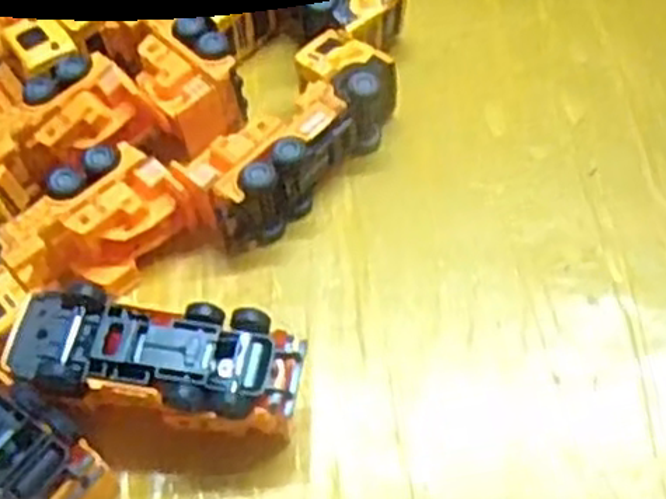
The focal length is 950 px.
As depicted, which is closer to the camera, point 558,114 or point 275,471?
point 275,471

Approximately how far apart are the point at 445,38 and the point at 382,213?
108 mm

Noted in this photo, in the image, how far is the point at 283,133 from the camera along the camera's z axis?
1.291 ft

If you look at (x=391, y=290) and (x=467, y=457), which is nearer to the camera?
(x=467, y=457)

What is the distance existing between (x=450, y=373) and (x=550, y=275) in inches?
2.37

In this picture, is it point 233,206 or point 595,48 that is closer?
point 233,206

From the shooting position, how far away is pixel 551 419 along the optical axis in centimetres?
35.5

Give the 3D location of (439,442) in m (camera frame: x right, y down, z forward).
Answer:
(0.040, 0.072, 0.354)

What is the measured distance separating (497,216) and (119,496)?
7.55 inches

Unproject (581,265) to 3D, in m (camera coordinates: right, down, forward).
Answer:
(0.102, 0.007, 0.390)

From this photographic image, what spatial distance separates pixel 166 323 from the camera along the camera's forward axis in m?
0.340

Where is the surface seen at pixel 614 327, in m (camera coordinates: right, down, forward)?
(0.111, 0.031, 0.373)

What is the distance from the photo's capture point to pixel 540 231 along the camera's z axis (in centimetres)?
40.1

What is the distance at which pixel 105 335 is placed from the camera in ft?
1.122

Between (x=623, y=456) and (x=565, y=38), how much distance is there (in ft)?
0.701

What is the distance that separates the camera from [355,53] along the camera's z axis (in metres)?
0.412

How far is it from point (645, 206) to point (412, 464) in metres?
0.152

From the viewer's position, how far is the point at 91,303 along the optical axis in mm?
348

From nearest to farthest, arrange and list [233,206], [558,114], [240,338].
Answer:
[240,338], [233,206], [558,114]

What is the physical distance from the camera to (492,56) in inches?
18.06

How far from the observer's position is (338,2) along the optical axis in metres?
0.427

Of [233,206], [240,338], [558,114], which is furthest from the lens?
[558,114]

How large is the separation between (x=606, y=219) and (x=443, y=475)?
0.438 feet
